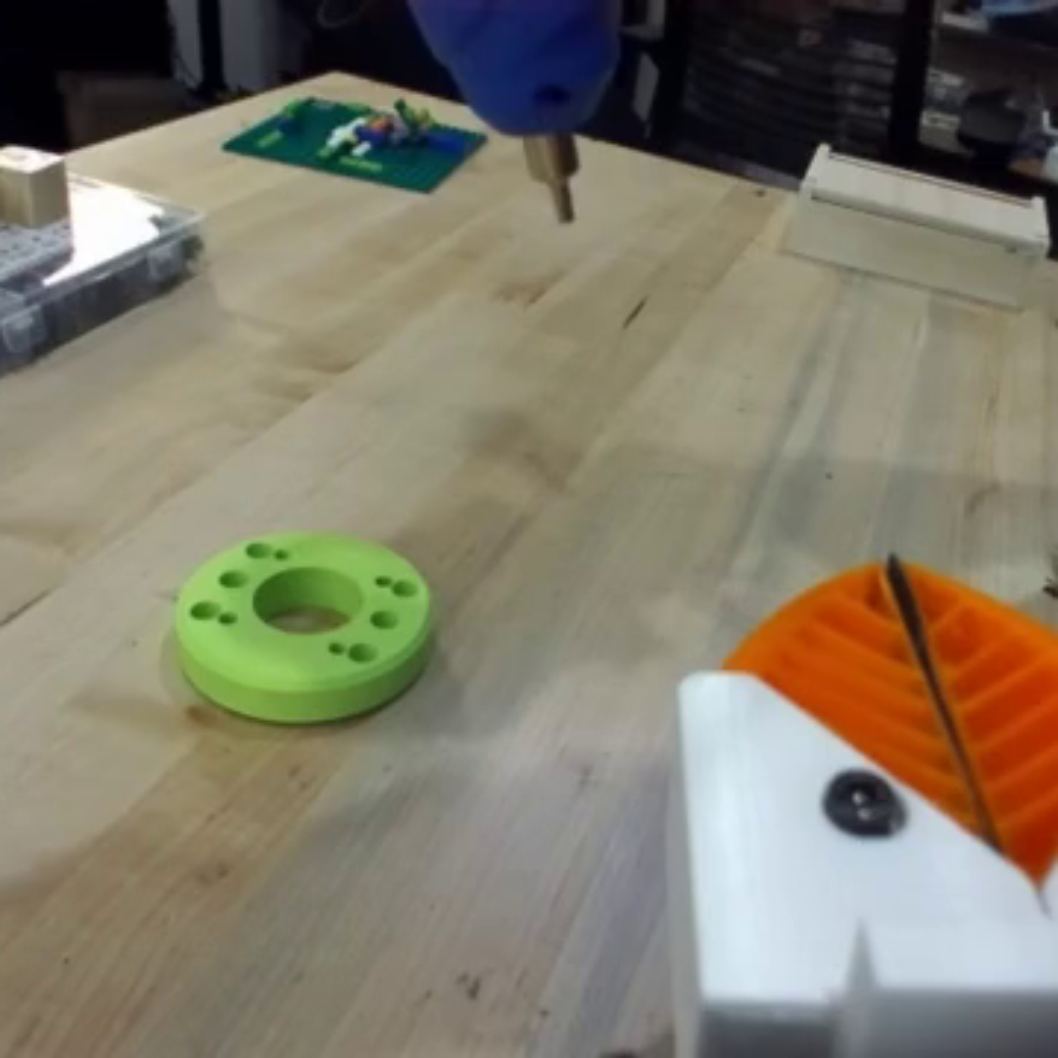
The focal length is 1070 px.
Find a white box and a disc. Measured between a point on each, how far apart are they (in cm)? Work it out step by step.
White box: at (921, 218), depth: about 82.5 cm
Disc: at (304, 624), depth: about 40.5 cm
Difference across the image: about 44.5 cm
Depth difference = 82.5 - 40.5 = 42.0 cm
Total distance = sqrt(difference across the image^2 + depth difference^2) = sqrt(44.5^2 + 42.0^2) = 61.2 cm
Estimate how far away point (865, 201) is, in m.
0.83
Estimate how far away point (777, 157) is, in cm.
201.5
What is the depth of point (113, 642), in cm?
38.4
